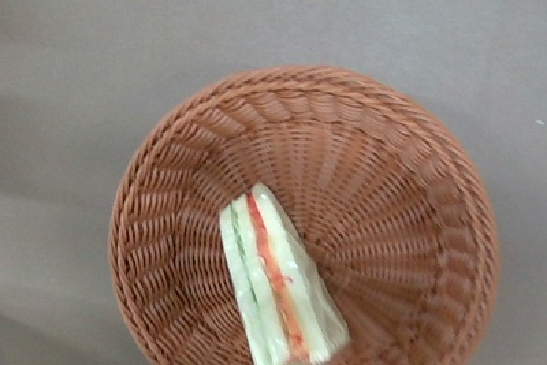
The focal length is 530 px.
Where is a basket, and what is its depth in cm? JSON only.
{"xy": [416, 186], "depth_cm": 42.3}
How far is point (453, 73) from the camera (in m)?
0.401
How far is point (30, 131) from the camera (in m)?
0.436
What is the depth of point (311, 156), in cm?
41.2
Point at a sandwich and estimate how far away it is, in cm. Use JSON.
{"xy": [276, 294], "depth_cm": 36.5}
